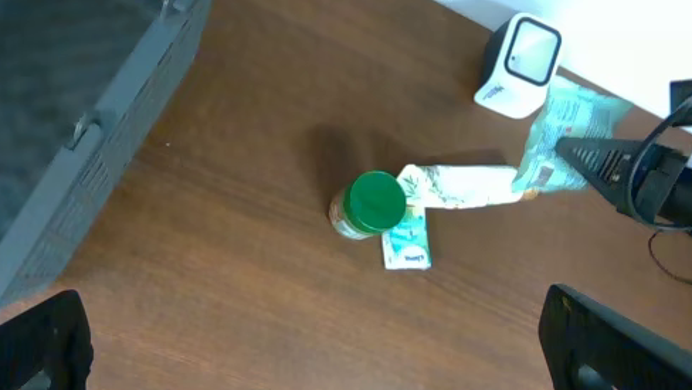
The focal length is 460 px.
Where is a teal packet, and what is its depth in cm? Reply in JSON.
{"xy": [582, 114], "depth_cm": 47.2}
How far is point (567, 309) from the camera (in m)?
0.085
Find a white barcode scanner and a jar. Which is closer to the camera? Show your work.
White barcode scanner: pixel (522, 51), depth ≈ 64.0 cm
Jar: pixel (367, 204), depth ≈ 50.1 cm
Comparison: 50.1 < 64.0
Answer: jar
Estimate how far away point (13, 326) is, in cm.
7.7
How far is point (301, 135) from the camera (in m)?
0.594
